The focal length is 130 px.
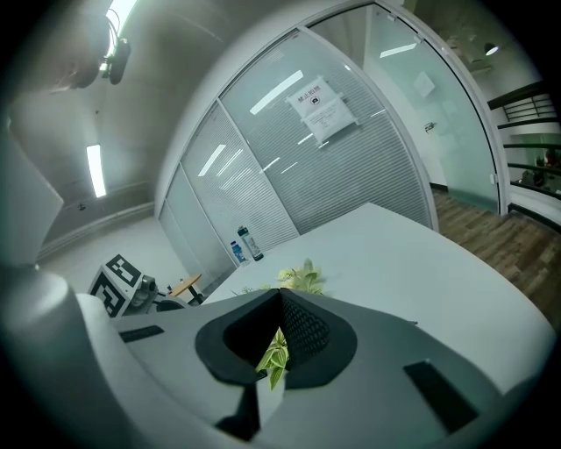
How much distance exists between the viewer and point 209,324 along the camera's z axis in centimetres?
5.2

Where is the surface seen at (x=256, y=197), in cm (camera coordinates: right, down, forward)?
(-23.6, -24.9, 127.7)

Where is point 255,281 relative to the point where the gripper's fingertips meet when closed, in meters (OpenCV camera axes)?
(-0.106, 0.216, 0.461)

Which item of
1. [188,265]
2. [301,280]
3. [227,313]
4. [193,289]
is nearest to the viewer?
[227,313]

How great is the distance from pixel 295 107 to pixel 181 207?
2334 mm

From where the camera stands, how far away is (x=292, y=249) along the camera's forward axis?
714 millimetres

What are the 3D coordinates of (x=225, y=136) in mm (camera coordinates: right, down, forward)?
(-580, -922, 1199)

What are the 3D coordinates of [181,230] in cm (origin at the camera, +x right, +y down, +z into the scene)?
(-201.4, 14.8, 231.0)

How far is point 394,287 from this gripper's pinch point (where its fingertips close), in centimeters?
24.6

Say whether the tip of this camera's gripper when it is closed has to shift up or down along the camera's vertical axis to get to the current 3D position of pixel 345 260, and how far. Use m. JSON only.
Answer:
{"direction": "down", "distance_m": 0.059}

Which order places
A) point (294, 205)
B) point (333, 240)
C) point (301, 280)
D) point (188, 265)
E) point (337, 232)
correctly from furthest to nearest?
1. point (188, 265)
2. point (294, 205)
3. point (337, 232)
4. point (333, 240)
5. point (301, 280)

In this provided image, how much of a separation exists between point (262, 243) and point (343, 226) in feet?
3.247

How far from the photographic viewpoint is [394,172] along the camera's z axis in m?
0.729

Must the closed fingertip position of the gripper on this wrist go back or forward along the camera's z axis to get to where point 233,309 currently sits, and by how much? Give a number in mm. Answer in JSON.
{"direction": "back", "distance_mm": 40}

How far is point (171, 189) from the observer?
80.15 inches

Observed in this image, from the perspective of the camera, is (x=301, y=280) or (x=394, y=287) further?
(x=301, y=280)

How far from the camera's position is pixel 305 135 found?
90.4 centimetres

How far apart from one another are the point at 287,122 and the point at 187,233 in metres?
2.474

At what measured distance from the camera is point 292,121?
90.1 cm

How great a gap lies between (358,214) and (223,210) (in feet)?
4.775

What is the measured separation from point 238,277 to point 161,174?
282.1 cm

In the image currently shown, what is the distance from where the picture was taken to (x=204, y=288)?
9.193 feet

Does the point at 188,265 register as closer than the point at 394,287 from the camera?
No

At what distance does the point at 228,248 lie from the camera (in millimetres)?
1762

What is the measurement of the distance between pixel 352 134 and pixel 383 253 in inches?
34.93

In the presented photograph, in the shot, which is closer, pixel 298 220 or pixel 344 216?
pixel 344 216

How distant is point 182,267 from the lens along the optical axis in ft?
9.637
